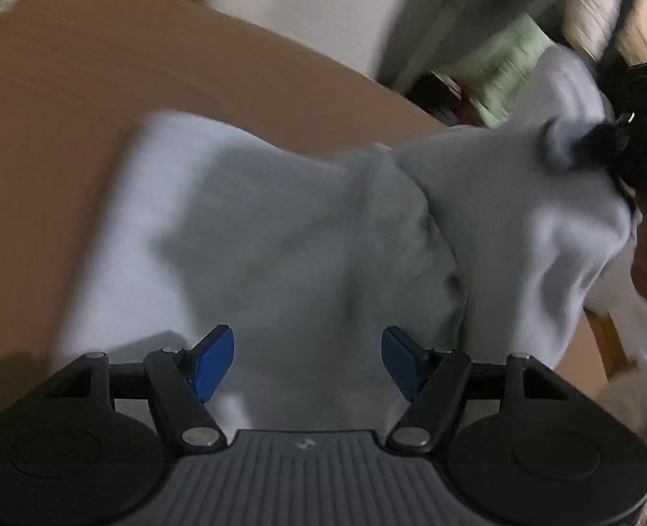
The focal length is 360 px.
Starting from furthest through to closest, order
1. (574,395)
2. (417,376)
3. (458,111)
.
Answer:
(458,111) > (417,376) > (574,395)

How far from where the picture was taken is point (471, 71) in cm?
103.6

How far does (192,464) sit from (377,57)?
1.077 m

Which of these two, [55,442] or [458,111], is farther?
[458,111]

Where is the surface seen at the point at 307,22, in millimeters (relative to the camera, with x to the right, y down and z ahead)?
(-31, -606, 759)

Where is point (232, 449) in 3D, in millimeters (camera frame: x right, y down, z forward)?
(-17, 35, 59)

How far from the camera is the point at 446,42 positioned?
0.995 meters

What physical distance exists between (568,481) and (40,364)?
7.89 inches

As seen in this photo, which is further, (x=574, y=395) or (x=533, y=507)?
(x=574, y=395)

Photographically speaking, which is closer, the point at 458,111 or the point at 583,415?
the point at 583,415

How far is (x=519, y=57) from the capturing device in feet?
2.934

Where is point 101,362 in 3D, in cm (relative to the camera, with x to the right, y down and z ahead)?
(-6.1, 2.8, 8.3)

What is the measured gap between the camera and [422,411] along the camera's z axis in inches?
2.86

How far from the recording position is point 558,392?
2.87 inches

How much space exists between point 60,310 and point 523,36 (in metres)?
1.278

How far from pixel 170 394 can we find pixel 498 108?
1298 mm

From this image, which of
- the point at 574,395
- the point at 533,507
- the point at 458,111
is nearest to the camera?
the point at 533,507

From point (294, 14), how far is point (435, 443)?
0.935m

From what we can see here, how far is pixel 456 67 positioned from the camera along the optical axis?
1027 mm

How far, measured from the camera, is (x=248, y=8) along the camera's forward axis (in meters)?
0.674

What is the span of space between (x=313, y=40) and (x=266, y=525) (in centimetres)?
97.8

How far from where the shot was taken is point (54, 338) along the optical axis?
0.452 feet

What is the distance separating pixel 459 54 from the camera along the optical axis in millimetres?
986
